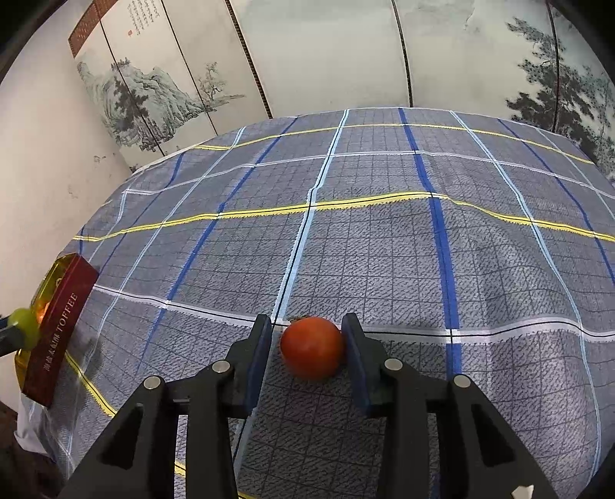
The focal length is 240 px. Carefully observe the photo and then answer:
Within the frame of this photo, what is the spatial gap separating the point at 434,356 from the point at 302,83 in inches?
32.00

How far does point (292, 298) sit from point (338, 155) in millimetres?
195

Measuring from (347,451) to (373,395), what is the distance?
0.050 m

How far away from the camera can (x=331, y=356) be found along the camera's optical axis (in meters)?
0.099

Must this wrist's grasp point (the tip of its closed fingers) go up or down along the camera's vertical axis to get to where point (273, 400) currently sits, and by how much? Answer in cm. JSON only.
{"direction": "down", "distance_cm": 3.8}

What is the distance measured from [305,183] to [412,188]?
4.20 inches

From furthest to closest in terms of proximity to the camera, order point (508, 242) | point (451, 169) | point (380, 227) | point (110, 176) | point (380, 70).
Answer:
point (110, 176) → point (380, 70) → point (451, 169) → point (380, 227) → point (508, 242)

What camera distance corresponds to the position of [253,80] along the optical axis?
2.116 ft

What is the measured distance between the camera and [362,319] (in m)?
0.127

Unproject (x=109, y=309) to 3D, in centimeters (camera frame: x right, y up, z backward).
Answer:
(-21.8, -5.5, -19.3)

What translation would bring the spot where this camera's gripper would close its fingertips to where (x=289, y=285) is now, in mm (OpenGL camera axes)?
(-11, 20, -26)

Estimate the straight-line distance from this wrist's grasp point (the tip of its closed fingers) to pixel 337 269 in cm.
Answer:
4.4

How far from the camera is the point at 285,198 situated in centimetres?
22.5

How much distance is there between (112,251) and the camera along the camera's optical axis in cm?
28.1

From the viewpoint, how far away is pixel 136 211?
1.136 ft

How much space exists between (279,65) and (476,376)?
34.03 inches

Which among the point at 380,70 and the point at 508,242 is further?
the point at 380,70

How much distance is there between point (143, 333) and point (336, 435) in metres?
0.168

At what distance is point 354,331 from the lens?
0.099 m

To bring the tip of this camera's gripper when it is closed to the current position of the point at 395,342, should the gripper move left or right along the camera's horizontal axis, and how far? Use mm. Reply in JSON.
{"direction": "right", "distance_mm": 46}

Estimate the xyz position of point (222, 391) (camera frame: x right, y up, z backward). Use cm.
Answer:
(-2.7, -4.3, -6.6)

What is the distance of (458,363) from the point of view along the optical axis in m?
0.093

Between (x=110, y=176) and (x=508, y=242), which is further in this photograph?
(x=110, y=176)

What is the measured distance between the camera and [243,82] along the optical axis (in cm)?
67.8

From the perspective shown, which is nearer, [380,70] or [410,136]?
[410,136]

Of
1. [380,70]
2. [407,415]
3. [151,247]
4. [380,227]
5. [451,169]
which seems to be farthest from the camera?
[380,70]

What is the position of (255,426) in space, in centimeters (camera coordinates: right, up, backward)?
(-2.6, -8.8, -10.1)
